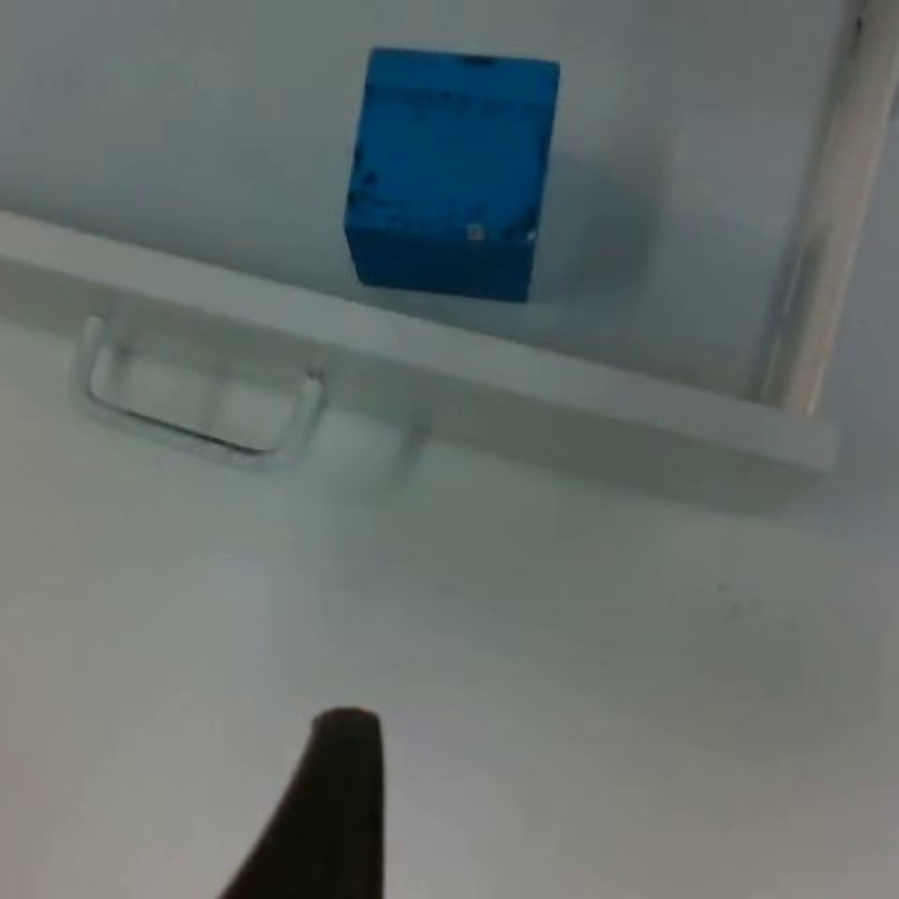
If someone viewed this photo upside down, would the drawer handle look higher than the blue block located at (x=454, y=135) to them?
yes

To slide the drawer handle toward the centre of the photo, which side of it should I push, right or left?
left

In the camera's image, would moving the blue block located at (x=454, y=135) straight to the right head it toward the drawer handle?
no

